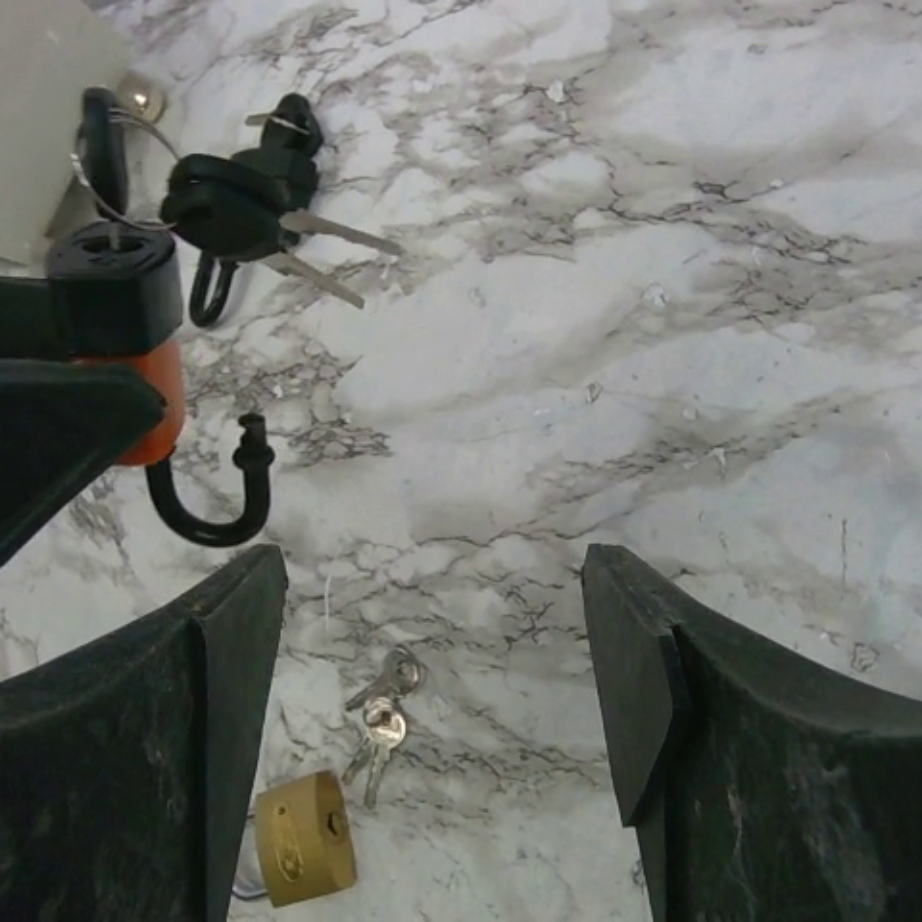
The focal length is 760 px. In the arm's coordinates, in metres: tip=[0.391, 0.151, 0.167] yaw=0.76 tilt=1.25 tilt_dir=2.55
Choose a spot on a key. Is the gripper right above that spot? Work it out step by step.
Key: pixel (402, 673)
Going straight down, the gripper lands at: (673, 621)
Offset right in the image ≈ -0.120 m
Offset up in the image ≈ -0.014 m
Image right, in the arm's axes = (cos(yaw), sin(yaw)) = (cos(0.76), sin(0.76)) = (0.725, 0.689)
Image up, in the arm's axes = (-sin(yaw), cos(yaw)) = (-0.689, 0.725)
Move = offset right · image right + offset up · image up = -0.120 · (0.725, 0.689) + (-0.014) · (-0.689, 0.725) = (-0.077, -0.093) m
Target = tip + move = (0.391, 0.151) + (-0.077, -0.093) = (0.314, 0.058) m
Length of the move = √((-0.077)² + (-0.093)²) = 0.121 m
Lined up (within 0.02 m)? 0.121 ≥ 0.02, so no
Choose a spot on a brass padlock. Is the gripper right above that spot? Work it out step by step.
Brass padlock: pixel (304, 846)
Going straight down, the gripper lands at: (673, 621)
Offset right in the image ≈ -0.160 m
Offset up in the image ≈ -0.084 m
Image right, in the arm's axes = (cos(yaw), sin(yaw)) = (cos(0.76), sin(0.76)) = (0.725, 0.689)
Image up, in the arm's axes = (-sin(yaw), cos(yaw)) = (-0.689, 0.725)
Move = offset right · image right + offset up · image up = -0.160 · (0.725, 0.689) + (-0.084) · (-0.689, 0.725) = (-0.058, -0.171) m
Target = tip + move = (0.391, 0.151) + (-0.058, -0.171) = (0.333, -0.020) m
Length of the move = √((-0.058)² + (-0.171)²) = 0.181 m
Lined up (within 0.02 m)? 0.181 ≥ 0.02, so no
